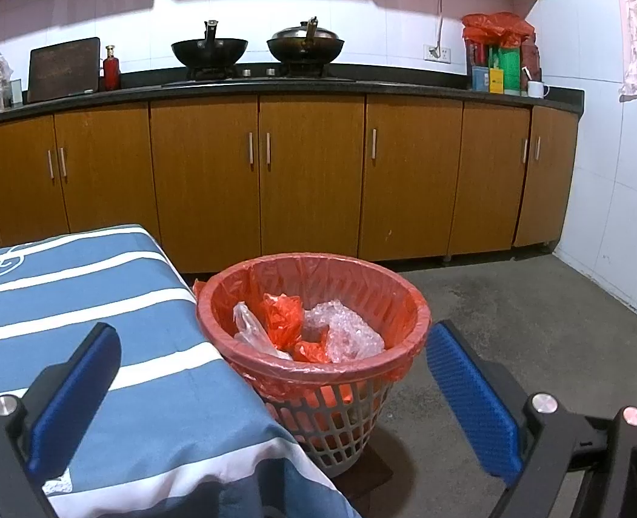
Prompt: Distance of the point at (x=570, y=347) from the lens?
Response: 1.06 m.

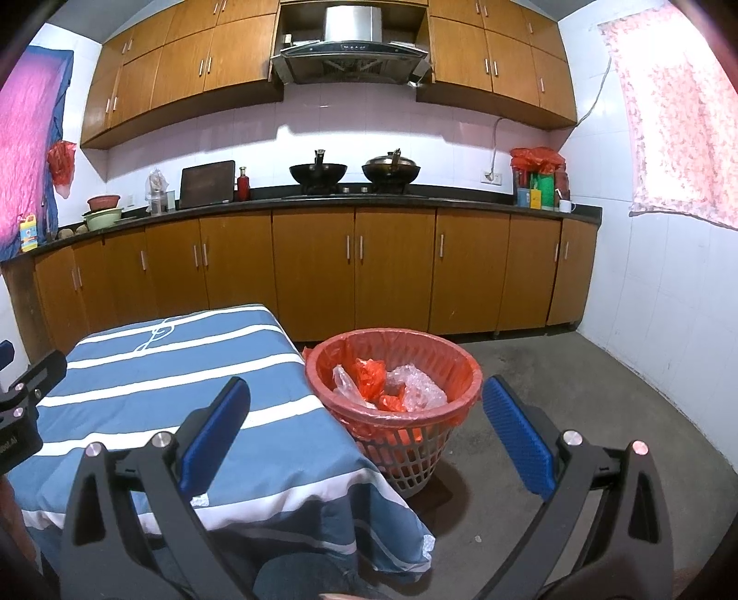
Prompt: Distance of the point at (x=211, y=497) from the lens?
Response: 0.20 m.

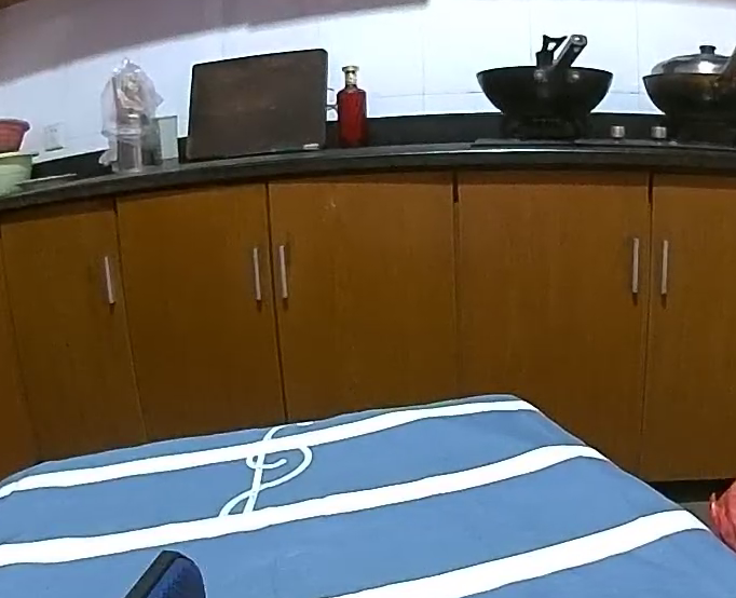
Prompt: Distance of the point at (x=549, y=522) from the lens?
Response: 0.44 m.

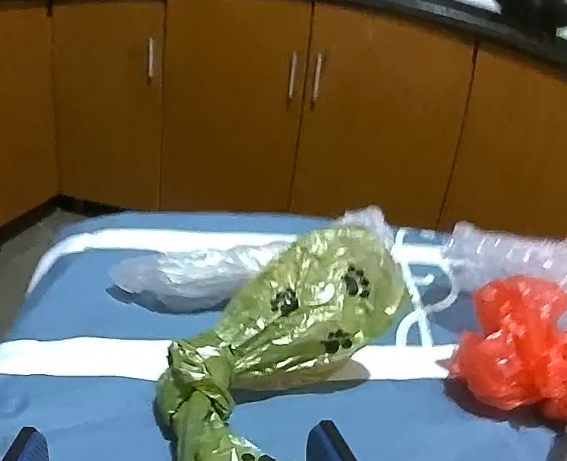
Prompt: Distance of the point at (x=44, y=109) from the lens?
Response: 1.23 m.

